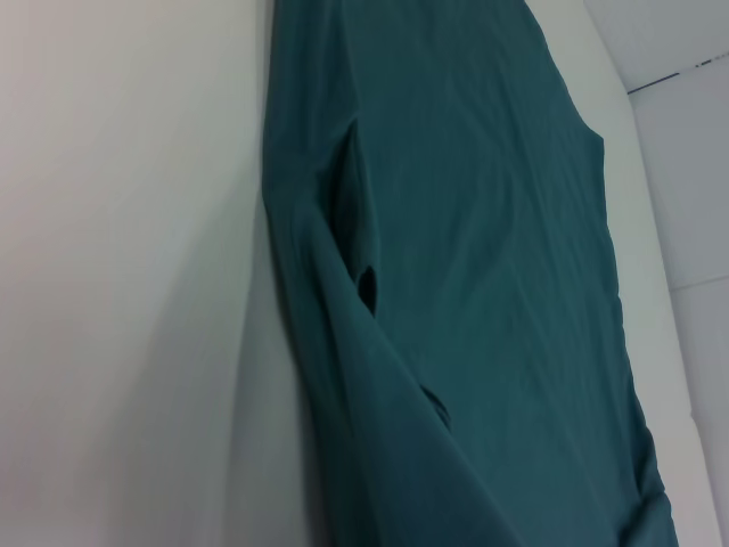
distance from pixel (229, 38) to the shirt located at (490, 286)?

217 millimeters

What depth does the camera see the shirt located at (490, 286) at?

410 millimeters

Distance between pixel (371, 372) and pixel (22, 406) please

115 millimeters

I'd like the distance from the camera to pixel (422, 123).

391 millimeters

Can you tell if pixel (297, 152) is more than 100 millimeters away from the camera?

yes

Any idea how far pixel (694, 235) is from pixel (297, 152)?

919 millimeters

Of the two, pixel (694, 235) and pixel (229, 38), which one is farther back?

pixel (694, 235)

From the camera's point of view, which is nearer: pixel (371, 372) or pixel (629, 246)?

pixel (371, 372)

